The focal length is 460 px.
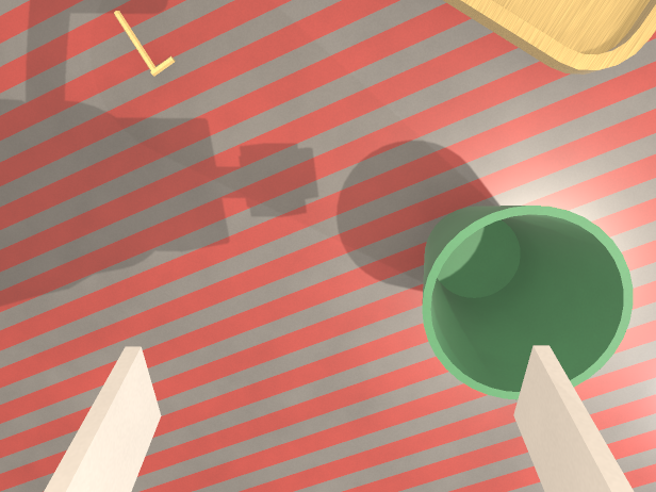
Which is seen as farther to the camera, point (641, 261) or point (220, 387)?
point (220, 387)

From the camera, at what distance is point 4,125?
23.2cm

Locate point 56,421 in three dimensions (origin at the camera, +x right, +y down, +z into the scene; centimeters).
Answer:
(-15.6, 10.1, 26.8)

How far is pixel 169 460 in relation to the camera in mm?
268

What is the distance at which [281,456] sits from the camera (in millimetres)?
262

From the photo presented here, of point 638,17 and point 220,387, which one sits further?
point 220,387

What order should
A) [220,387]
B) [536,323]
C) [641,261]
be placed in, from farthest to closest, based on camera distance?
[220,387]
[641,261]
[536,323]

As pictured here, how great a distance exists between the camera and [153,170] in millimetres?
232

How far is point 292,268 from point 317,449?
0.346 ft

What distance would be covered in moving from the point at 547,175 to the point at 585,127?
0.026 metres

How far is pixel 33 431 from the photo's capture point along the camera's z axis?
27.1 centimetres

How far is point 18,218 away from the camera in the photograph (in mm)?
243

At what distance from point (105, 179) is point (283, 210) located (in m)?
0.092

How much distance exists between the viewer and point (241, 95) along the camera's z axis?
0.723 feet

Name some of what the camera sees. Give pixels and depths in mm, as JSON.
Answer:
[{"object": "hex key", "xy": [141, 49], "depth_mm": 217}, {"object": "cup", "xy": [522, 294], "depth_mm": 212}]

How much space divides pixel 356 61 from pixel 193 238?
0.389ft

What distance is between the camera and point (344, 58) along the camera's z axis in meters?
0.213

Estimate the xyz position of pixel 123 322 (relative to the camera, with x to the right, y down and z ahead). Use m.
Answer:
(-0.111, 0.041, 0.251)
